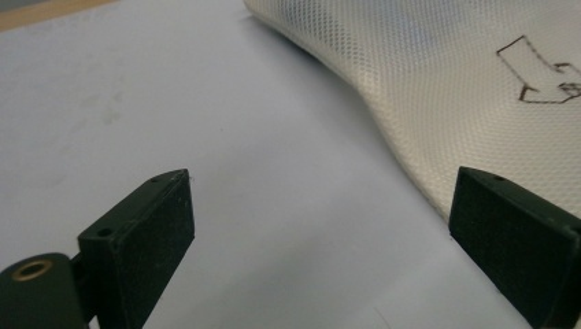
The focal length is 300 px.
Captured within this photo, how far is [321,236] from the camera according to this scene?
6.20 inches

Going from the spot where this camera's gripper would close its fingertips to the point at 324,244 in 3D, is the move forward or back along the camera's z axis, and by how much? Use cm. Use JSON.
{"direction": "forward", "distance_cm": 4.1}

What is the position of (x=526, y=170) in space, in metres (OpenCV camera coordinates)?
(0.140, 0.003, 0.174)

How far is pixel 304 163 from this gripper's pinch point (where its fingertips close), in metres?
0.072

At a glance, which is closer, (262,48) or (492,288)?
(492,288)

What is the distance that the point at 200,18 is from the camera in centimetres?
29.3

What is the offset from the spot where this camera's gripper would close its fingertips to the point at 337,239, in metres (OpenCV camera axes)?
(0.015, 0.032, 0.043)

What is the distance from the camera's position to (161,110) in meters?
0.218

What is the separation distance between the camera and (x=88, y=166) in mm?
191

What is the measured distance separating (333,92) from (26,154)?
0.217 meters

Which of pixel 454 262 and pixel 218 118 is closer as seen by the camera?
pixel 454 262

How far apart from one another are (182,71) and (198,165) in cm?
10.0

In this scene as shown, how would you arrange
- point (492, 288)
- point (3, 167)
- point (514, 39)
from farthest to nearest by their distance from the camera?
point (514, 39) > point (3, 167) > point (492, 288)

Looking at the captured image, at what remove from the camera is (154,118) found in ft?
0.701

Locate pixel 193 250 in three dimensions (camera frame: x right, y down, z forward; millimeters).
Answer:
(-51, 45, 155)

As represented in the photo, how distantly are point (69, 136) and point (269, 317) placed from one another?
0.609 feet

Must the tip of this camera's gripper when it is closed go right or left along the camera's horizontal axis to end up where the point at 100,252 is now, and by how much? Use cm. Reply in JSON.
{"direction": "left", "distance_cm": 4.7}

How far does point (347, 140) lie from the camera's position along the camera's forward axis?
195 millimetres

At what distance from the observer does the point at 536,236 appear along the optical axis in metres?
0.066

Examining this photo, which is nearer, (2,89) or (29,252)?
(29,252)

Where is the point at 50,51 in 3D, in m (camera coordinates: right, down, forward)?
(-0.220, -0.104, 0.269)

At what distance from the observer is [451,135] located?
190 mm

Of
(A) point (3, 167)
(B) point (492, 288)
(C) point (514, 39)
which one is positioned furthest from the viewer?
(C) point (514, 39)

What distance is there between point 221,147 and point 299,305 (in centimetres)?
10.8

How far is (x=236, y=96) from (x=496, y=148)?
0.586 feet

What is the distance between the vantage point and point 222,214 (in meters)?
0.167
